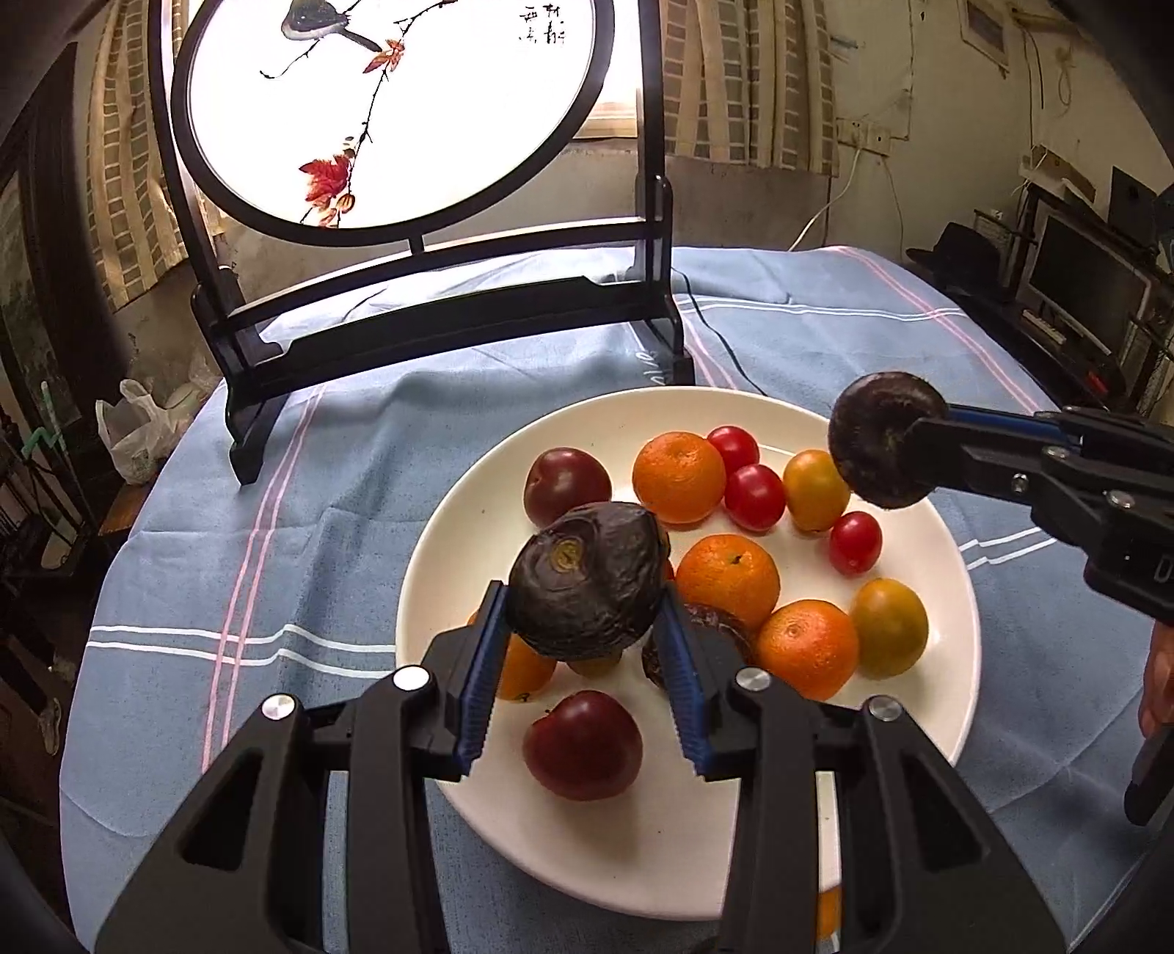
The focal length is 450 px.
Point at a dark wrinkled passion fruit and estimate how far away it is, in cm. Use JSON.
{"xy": [588, 580], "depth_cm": 10.4}
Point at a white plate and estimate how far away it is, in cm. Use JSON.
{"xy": [456, 514], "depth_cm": 20.5}
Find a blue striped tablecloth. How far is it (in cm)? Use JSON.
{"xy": [353, 470], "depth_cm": 25.8}
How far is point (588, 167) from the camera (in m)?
0.792
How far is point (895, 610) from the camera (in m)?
0.140
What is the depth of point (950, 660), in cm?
13.3
